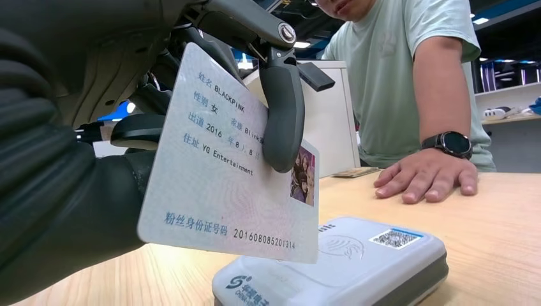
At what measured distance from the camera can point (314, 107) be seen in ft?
1.793

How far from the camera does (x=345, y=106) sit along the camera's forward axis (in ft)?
1.917

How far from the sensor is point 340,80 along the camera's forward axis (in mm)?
580

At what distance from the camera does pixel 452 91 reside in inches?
18.45

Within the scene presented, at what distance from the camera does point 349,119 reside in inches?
23.18

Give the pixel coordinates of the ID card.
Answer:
[226, 169]

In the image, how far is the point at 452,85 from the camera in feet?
1.559

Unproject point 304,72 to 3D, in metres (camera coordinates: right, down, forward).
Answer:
(0.058, -0.146, 0.485)

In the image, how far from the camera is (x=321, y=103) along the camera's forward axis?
1.823 ft

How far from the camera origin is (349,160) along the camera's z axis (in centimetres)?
58.7
